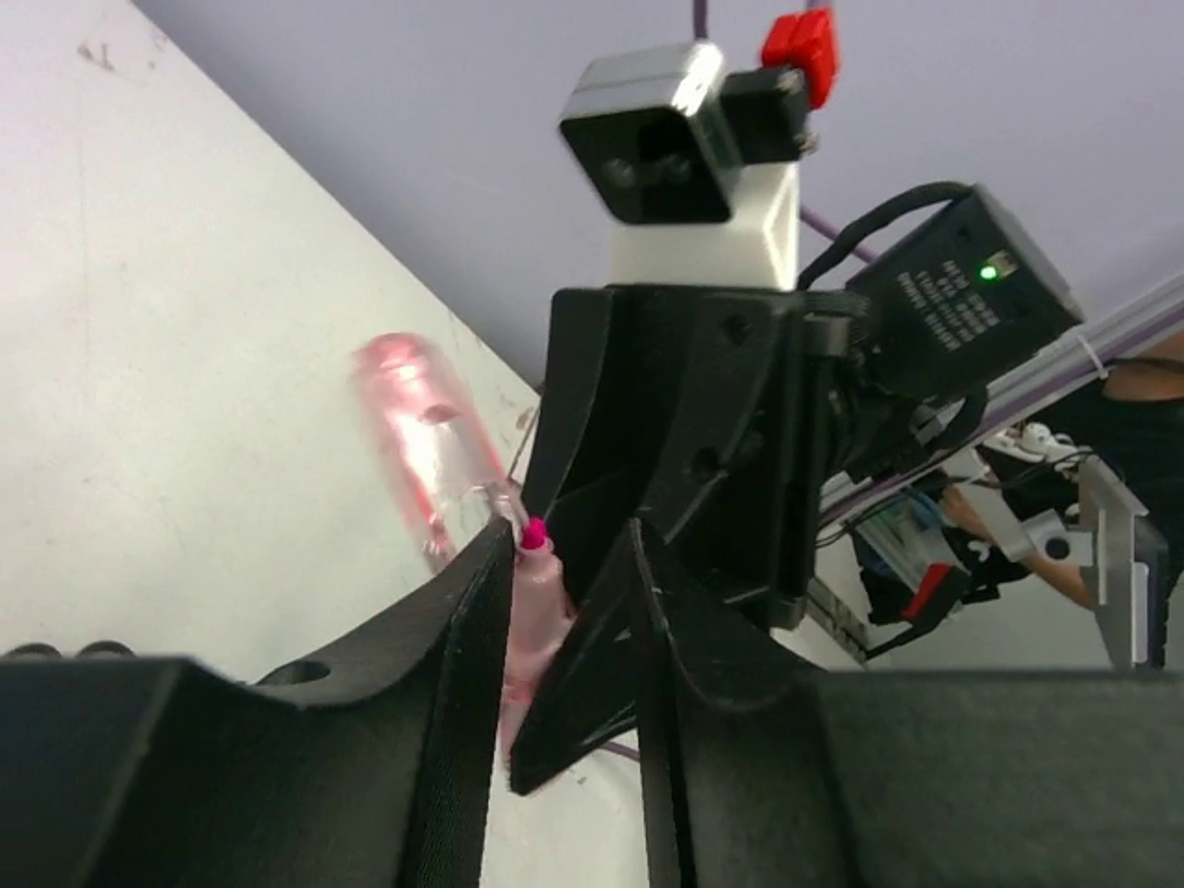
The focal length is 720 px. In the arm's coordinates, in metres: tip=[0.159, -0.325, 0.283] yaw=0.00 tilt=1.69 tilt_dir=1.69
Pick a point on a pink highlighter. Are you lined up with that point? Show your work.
Pink highlighter: pixel (531, 602)
Where the gripper would land if lowered straight down: below the image
Offset right in the image ≈ 0.006 m
Offset up in the image ≈ 0.005 m
Image right, in the arm's axes = (cos(yaw), sin(yaw)) = (cos(0.00), sin(0.00)) = (1.000, 0.000)
Image up, in the arm's axes = (-sin(yaw), cos(yaw)) = (0.000, 1.000)
Move = offset right * image right + offset up * image up = 0.006 * (1.000, 0.000) + 0.005 * (0.000, 1.000) = (0.006, 0.005) m
Goal = tip + move = (0.159, -0.325) + (0.006, 0.005) = (0.165, -0.320) m
Length of the move = sqrt(0.006^2 + 0.005^2) = 0.008 m
Lined up (within 0.02 m)? 0.008 < 0.02, so yes
